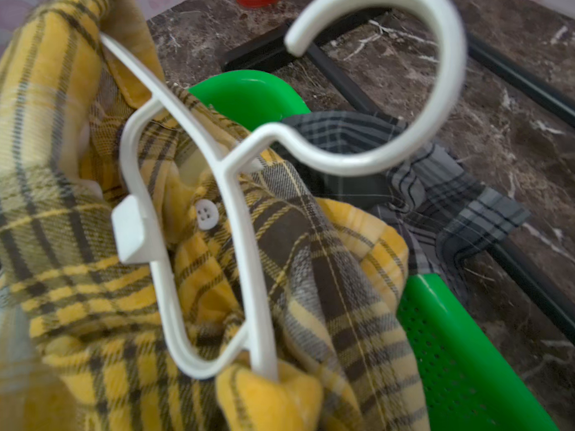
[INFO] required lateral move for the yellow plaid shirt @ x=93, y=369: left
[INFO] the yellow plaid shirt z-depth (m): 0.082
